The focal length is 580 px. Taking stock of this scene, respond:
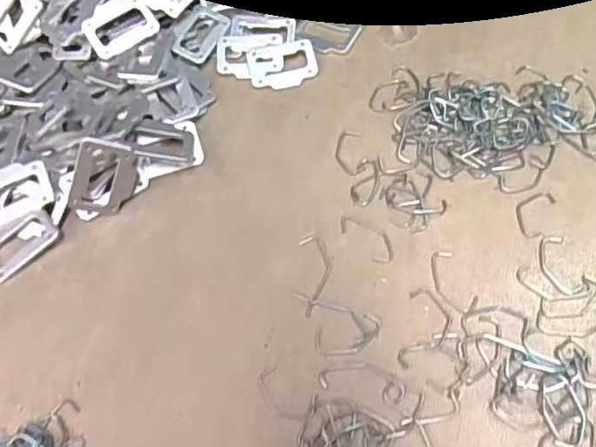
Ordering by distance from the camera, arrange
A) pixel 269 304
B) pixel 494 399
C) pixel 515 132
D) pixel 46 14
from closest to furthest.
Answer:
pixel 494 399
pixel 269 304
pixel 515 132
pixel 46 14

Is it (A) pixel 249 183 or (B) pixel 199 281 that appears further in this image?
(A) pixel 249 183

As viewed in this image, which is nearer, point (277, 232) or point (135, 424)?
point (135, 424)

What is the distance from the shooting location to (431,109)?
414 mm

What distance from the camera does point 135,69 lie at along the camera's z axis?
44.4 cm

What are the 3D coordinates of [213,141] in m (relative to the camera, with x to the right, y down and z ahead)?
(-0.062, -0.061, 0.427)

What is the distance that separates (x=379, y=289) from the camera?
1.173ft

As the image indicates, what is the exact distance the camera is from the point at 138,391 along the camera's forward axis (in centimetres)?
33.9

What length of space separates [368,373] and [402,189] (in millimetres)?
128

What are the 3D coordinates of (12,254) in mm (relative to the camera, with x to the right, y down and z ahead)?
(-190, 20, 389)

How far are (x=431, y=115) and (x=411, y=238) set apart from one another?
9.9 centimetres

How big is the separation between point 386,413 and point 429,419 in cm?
2.3

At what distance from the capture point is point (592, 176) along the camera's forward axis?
385 mm

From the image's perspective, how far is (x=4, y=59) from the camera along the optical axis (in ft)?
1.55

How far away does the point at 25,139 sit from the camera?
417 millimetres

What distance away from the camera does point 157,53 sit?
447 mm

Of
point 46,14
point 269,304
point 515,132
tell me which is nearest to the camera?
point 269,304

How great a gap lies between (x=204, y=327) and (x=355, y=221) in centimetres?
11.9

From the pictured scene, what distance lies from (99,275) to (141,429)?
0.10m

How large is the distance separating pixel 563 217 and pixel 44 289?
340mm

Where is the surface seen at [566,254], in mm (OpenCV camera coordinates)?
(168, 20, 359)

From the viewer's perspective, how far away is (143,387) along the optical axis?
1.114 feet

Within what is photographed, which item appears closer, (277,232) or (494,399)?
(494,399)
